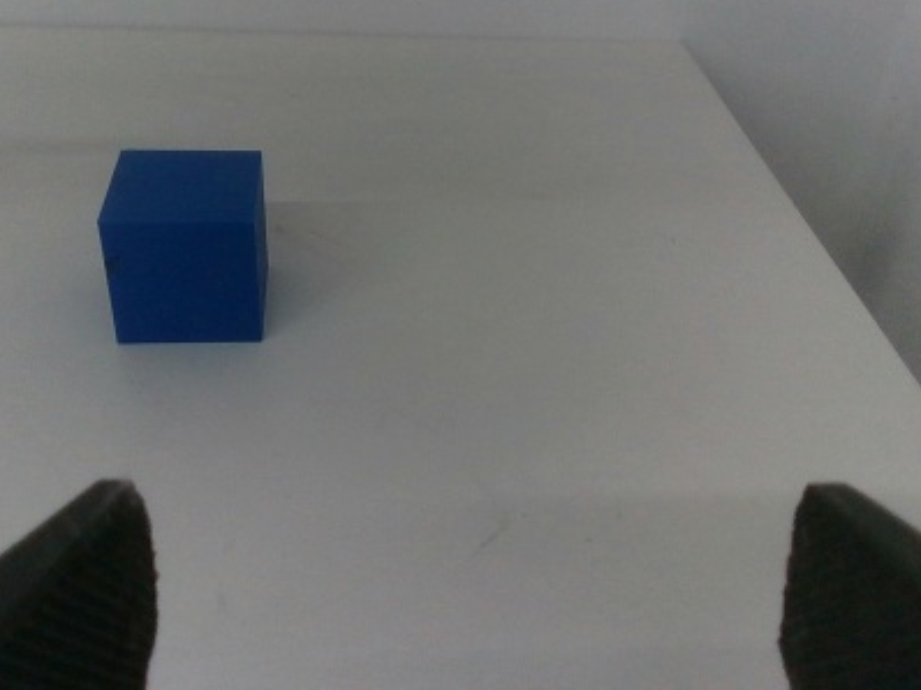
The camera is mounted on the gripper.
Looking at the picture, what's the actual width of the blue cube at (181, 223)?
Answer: I'd estimate 0.054 meters.
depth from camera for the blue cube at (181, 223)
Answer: About 0.353 meters from the camera.
